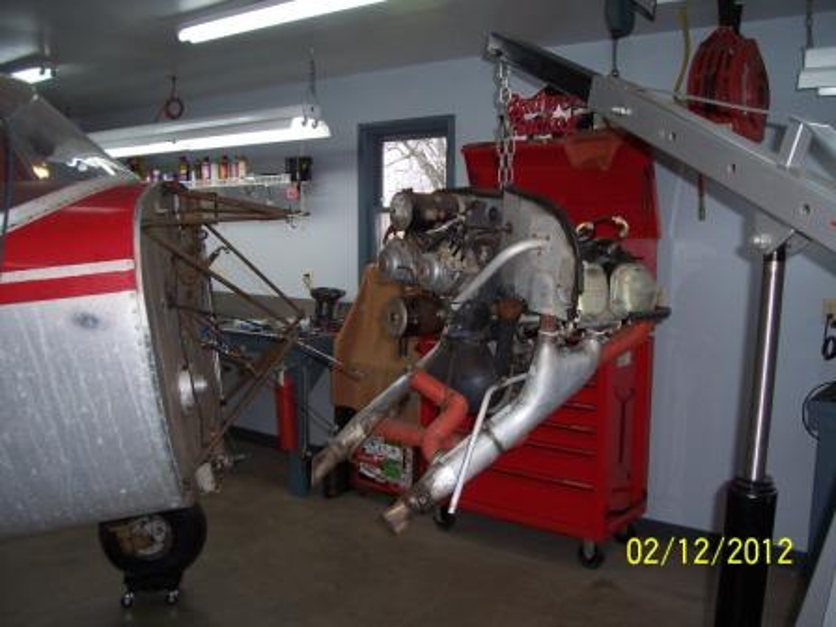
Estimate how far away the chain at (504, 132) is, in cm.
240.0
